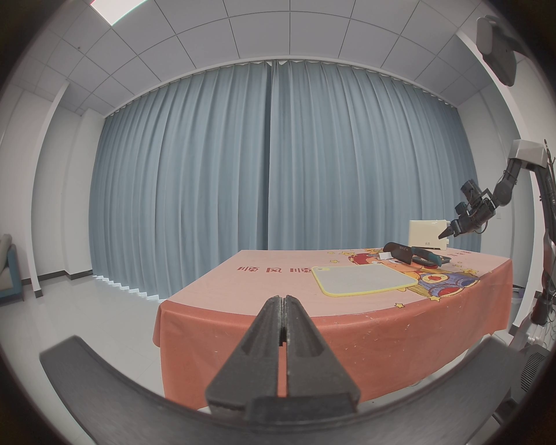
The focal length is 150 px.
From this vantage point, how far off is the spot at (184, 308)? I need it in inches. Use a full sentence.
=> The distance between the lens and the spot at (184, 308) is 8.7 in.
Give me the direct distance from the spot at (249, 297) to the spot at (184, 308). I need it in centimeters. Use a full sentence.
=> In the real scene, the spot at (249, 297) and the spot at (184, 308) are separated by 12.5 cm, point to point.
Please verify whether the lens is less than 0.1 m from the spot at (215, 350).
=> no
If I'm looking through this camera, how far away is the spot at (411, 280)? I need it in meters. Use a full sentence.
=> The distance from the camera to the spot at (411, 280) is 0.291 m.
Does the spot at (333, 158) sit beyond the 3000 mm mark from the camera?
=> no
